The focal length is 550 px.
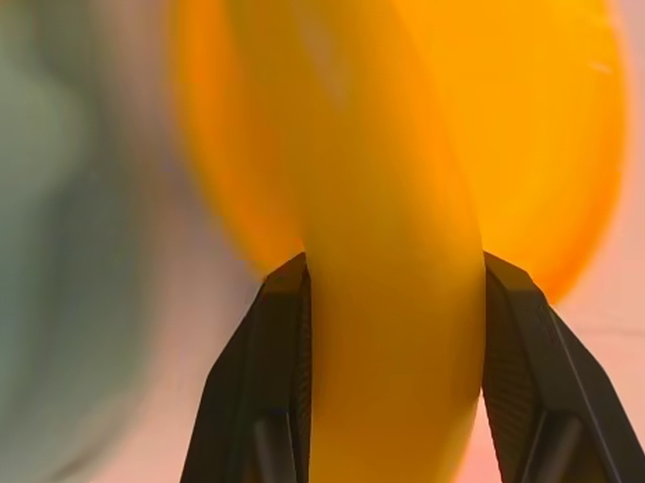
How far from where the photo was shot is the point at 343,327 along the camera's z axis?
105 mm

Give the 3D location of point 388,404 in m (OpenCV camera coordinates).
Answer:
(0.013, 0.032, 0.105)

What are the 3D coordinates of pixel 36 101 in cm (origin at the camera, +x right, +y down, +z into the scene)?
(-8.0, -3.9, 15.4)

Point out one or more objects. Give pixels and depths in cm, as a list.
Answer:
- banana (371, 223): 9.9 cm

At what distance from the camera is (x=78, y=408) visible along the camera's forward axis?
15.9 centimetres

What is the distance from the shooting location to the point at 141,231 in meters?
0.166

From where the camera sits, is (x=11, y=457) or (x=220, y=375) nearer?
(x=220, y=375)

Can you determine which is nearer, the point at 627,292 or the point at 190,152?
the point at 190,152

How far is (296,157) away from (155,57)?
0.088 metres

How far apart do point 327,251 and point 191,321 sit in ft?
0.270

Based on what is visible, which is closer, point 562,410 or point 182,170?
point 562,410

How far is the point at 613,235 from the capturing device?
0.252 metres

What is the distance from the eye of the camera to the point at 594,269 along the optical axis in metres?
0.245

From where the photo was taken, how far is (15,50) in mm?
152

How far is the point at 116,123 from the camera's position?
0.163 metres

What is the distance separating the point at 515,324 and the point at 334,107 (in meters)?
0.050

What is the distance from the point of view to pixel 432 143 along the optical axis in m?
0.099

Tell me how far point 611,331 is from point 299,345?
0.700 feet
